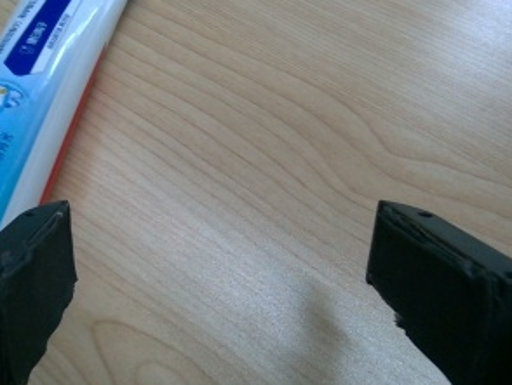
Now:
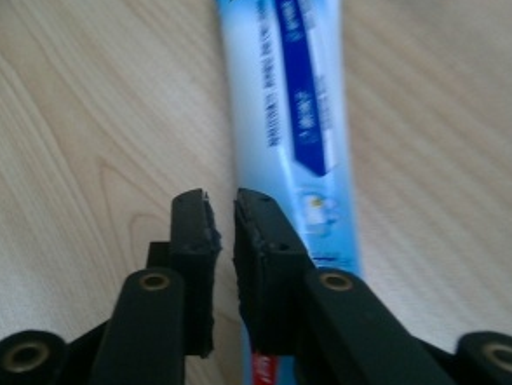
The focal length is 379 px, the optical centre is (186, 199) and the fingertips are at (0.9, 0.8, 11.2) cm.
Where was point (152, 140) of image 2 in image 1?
out of view
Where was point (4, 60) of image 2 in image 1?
out of view
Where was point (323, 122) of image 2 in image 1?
[48, 43]
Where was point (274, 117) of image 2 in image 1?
[10, 36]
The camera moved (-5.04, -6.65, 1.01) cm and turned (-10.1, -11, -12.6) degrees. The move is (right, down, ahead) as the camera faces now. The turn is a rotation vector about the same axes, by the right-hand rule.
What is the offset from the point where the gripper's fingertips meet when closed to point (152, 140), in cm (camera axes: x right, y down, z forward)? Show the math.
Same point in image 1: out of view, so can't triangulate
Depth: about 16.6 cm
Right of the camera = (x - centre x) * depth / focal length = (152 - 186) * 16.6 / 379 = -1.5 cm
Down from the camera = (y - centre y) * depth / focal length = (140 - 199) * 16.6 / 379 = -2.6 cm
From the fingertips = (right, down, depth) - fingertips = (-1.5, -2.6, 16.6) - (0.9, 0.8, 11.2) = (-2.4, -3.4, 5.4) cm
Would the fingertips close on that exact spot? no
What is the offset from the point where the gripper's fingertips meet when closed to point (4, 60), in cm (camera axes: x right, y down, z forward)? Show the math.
Same point in image 1: out of view, so can't triangulate
Depth: about 19.3 cm
Right of the camera: about -9.4 cm
Down from the camera: about -7.2 cm
From the fingertips = (right, down, depth) - fingertips = (-9.4, -7.2, 19.3) - (0.9, 0.8, 11.2) = (-10.3, -8.0, 8.1) cm
Would the fingertips close on that exact spot? no
